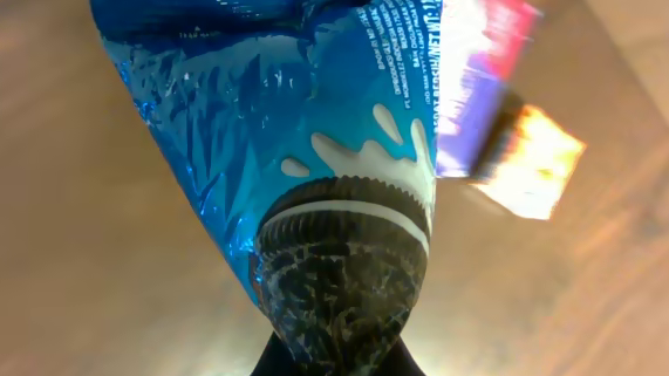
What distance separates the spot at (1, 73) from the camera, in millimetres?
223
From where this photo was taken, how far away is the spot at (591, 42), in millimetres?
341
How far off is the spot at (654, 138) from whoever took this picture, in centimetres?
36.3
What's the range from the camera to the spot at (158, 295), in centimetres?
24.9
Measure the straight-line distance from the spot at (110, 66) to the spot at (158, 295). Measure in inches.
6.0
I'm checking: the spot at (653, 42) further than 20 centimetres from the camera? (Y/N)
Y
